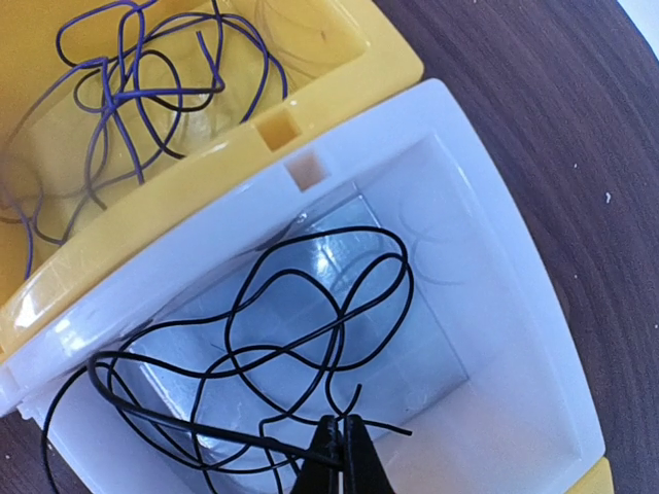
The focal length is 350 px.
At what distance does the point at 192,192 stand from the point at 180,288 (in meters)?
0.018

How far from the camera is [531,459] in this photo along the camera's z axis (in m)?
0.080

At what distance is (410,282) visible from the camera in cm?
14.4

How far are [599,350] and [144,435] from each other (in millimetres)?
248

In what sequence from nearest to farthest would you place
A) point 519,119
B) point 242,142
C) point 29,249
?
point 242,142, point 29,249, point 519,119

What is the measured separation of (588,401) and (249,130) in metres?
0.107

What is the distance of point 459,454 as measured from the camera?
0.105 m

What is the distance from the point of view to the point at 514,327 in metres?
0.076

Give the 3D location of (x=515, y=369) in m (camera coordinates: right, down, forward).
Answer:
(0.051, 0.035, 0.085)

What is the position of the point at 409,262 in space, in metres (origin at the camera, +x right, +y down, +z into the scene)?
(0.031, 0.007, 0.142)

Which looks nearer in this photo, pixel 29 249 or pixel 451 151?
pixel 451 151

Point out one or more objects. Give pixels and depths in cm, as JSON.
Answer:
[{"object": "white bin", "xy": [514, 278], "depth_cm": 6.8}, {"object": "yellow bin", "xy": [382, 65], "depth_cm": 6.5}]

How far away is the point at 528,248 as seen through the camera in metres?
0.068

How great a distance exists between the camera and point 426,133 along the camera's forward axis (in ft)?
0.216

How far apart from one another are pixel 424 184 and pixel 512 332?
1.69 inches

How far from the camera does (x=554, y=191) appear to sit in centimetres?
15.6

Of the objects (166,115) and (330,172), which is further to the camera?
(166,115)

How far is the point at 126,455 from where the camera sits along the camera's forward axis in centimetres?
11.1
